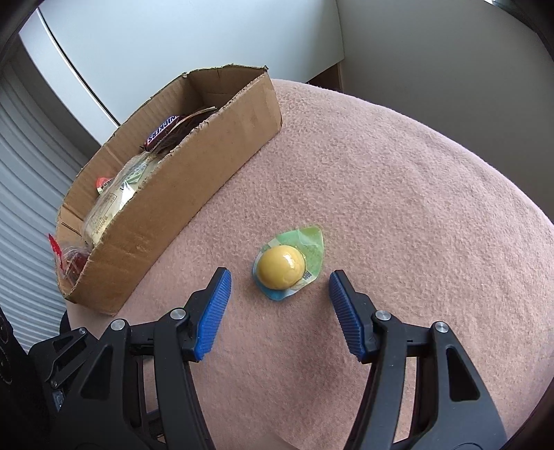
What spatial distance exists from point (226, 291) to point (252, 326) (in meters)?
0.028

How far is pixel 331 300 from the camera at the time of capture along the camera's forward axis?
11.1 centimetres

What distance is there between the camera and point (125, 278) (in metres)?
0.134

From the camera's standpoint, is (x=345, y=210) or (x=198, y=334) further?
(x=345, y=210)

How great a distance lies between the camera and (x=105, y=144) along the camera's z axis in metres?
0.188

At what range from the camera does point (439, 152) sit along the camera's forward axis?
0.451 feet

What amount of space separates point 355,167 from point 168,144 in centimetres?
16.1

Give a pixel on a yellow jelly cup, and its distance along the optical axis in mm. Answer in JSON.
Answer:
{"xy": [282, 266], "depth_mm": 116}

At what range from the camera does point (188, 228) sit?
16.5cm

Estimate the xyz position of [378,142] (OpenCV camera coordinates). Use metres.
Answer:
(0.084, -0.064, 0.157)

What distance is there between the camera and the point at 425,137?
5.82 inches

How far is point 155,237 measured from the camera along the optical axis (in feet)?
0.468

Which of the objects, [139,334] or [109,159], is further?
[109,159]

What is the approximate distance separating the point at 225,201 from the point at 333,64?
23.06 inches

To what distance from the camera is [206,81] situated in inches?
8.40

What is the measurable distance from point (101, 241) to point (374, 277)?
170mm

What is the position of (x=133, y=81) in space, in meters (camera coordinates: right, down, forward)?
(-0.210, -0.200, 0.208)

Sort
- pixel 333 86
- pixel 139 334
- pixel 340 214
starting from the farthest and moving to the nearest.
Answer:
1. pixel 333 86
2. pixel 340 214
3. pixel 139 334
